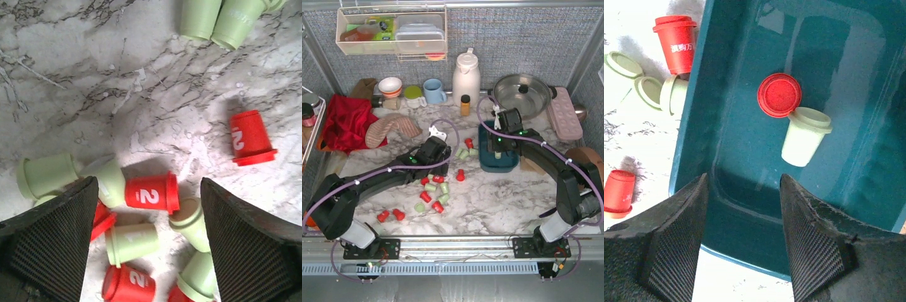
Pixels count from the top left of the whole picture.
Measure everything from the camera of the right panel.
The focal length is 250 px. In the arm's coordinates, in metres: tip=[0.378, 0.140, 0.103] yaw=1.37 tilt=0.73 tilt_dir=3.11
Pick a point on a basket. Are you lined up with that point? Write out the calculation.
Basket: pixel (847, 94)
Going straight down, the gripper lands at: (756, 156)
Error right in the image ≈ 0.078 m
Error up in the image ≈ 0.056 m
Image right, in the arm's axes = (cos(yaw), sin(yaw)) = (cos(1.37), sin(1.37)) = (0.199, 0.980)
Image up, in the arm's axes = (-sin(yaw), cos(yaw)) = (-0.980, 0.199)
Move = error right · image right + error up · image up = 0.078 · (0.199, 0.980) + 0.056 · (-0.980, 0.199) = (-0.039, 0.088) m
Goal = tip + move = (0.378, 0.140) + (-0.039, 0.088) = (0.339, 0.228) m
Length of the move = √((-0.039)² + 0.088²) = 0.096 m
Lined up (within 0.02 m)? 0.096 ≥ 0.02, so no
